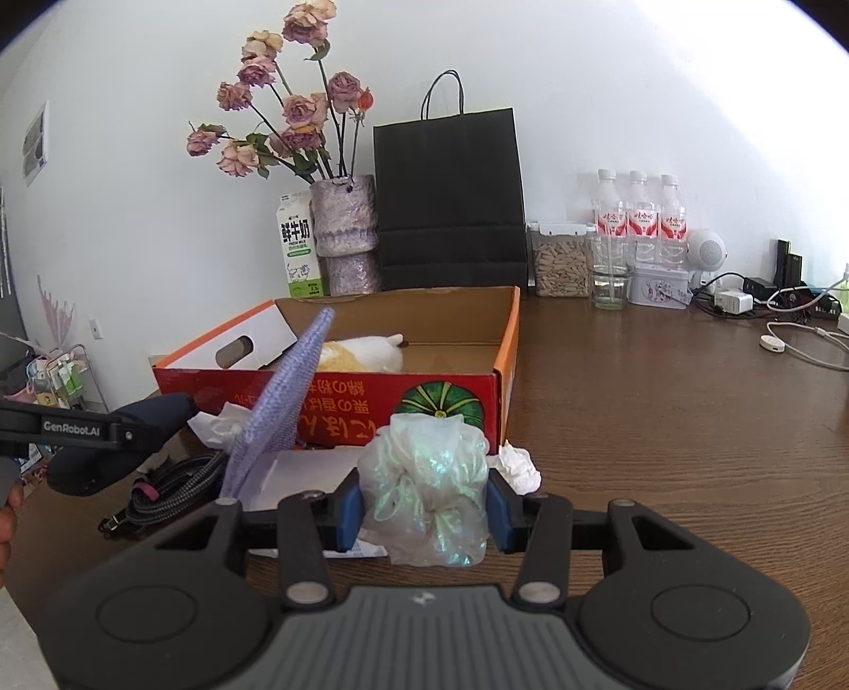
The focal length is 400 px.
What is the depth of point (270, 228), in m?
0.829
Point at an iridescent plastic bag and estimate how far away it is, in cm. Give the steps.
Position in the image: (423, 468)
Endpoints: (362, 490), (483, 490)
Size in pixels = 483 - 362 = 121 px
Real size: about 3.7 cm
Depth = focal length * real size / size in pixels = 400 * 3.7 / 121 = 12.2 cm
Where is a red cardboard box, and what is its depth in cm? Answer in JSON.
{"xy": [461, 334], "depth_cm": 46.6}
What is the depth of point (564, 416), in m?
0.314
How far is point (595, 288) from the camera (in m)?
0.575
